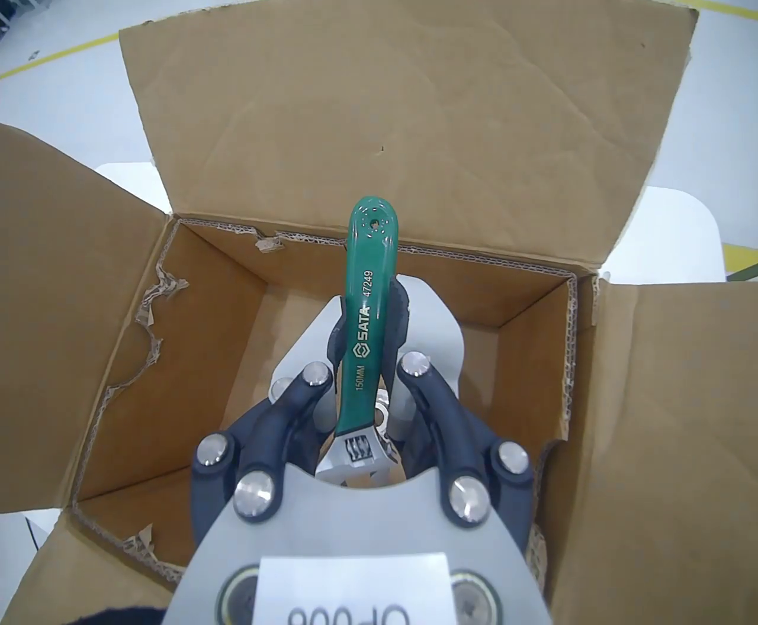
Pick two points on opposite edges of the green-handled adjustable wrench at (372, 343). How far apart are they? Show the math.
True size ~ 12.5 cm
Edges: (355, 475), (390, 205)
Size in the image = sqrt((390 - 355)**2 + (475 - 205)**2) = 272 px
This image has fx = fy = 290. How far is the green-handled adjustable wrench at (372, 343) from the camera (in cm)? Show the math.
Distance = focal length * true size / size in the image = 290 * 12.5 / 272 = 13.3 cm
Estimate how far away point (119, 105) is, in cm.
153.8
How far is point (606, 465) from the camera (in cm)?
12.6
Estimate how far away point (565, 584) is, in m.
0.121
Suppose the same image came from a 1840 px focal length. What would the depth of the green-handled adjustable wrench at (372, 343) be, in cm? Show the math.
Distance = focal length * true size / size in the image = 1840 * 12.5 / 272 = 84.6 cm
